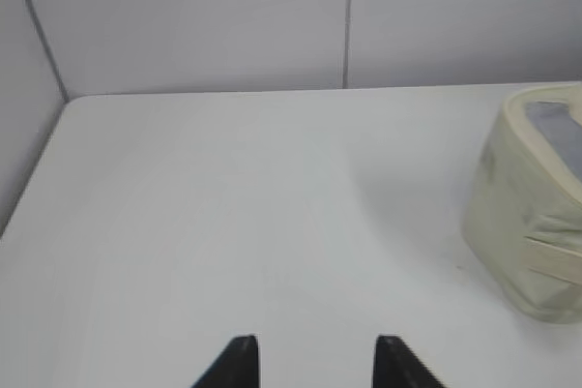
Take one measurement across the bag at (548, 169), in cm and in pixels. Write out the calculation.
Real size ≈ 19.8 cm
Edge pixels: (548, 87), (548, 321)
Apparent size = 321 - 87 = 234 px
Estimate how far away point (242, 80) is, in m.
0.726
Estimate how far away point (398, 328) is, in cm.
43.0
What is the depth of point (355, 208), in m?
0.540
